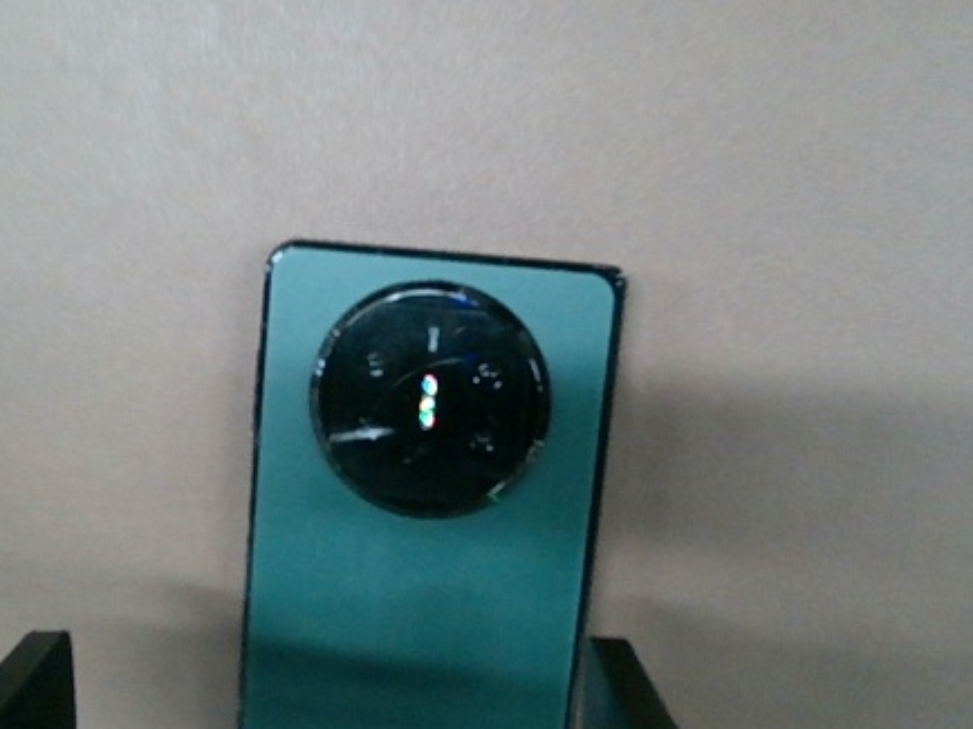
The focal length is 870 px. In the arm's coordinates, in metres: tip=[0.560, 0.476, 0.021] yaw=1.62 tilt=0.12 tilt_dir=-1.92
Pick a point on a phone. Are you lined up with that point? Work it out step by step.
Phone: pixel (436, 384)
Going straight down, the gripper lands at: (347, 630)
Offset right in the picture ≈ 0.019 m
Offset up in the picture ≈ 0.051 m
Picture right, in the arm's axes = (cos(yaw), sin(yaw)) = (cos(1.62), sin(1.62)) = (-0.049, 0.999)
Picture up, in the arm's axes = (-sin(yaw), cos(yaw)) = (-0.999, -0.049)
Move = offset right * picture right + offset up * picture up = 0.019 * (-0.049, 0.999) + 0.051 * (-0.999, -0.049) = (-0.052, 0.016) m
New position = tip + move = (0.560, 0.476) + (-0.052, 0.016) = (0.508, 0.492) m
Length of the move = sqrt((-0.052)^2 + 0.016^2) = 0.054 m
Lined up (within 0.02 m)? 0.054 >= 0.02, so no
